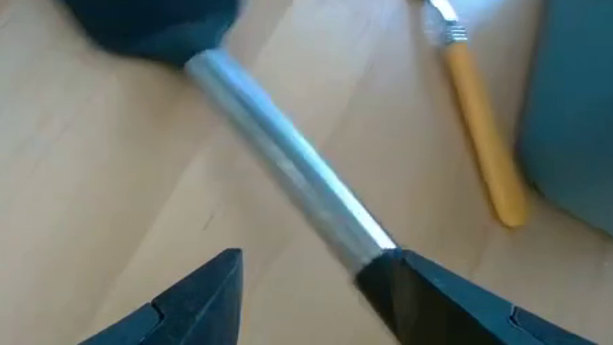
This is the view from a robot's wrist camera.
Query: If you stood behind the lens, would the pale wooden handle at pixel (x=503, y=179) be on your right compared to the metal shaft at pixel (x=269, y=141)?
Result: Yes.
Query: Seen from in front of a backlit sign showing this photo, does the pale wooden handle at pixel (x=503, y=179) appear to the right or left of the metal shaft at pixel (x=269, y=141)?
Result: Right.
